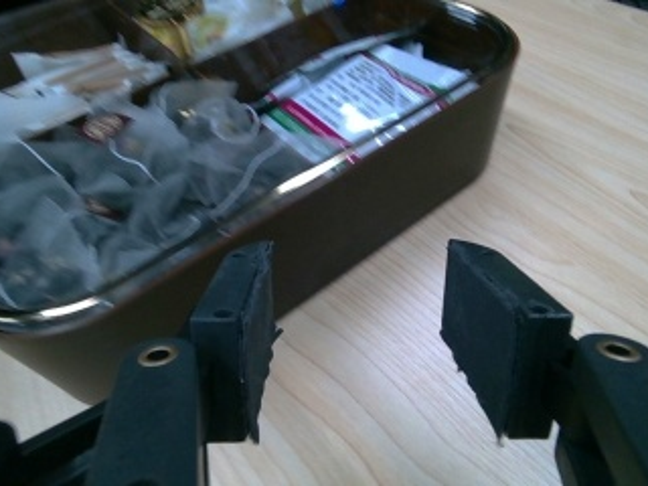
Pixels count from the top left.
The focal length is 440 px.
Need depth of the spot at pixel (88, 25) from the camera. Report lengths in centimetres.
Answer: 29.1 centimetres
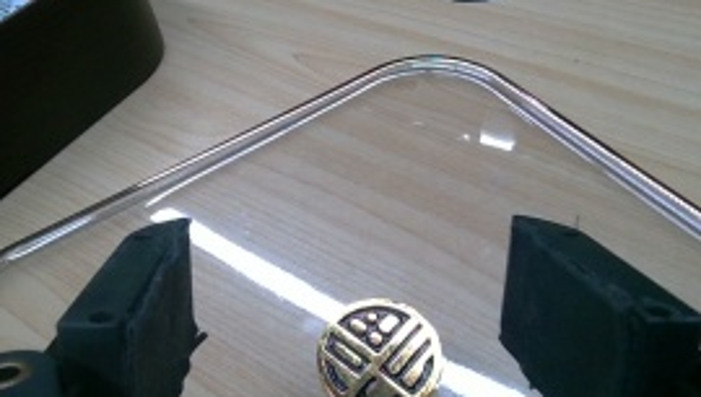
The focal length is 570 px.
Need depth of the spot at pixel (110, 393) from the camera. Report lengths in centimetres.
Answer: 6.5 centimetres
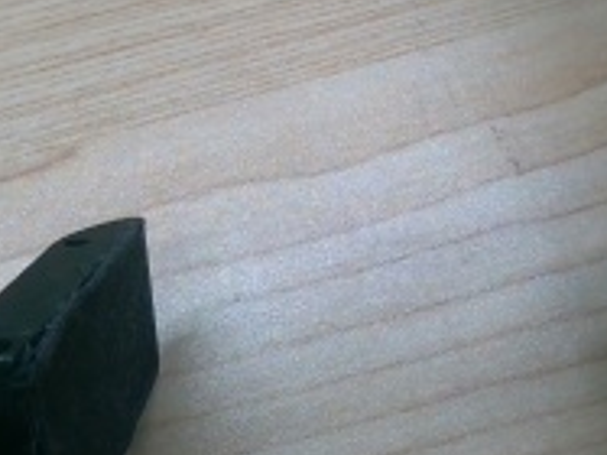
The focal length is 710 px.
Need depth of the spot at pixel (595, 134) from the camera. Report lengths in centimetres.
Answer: 12.0 centimetres
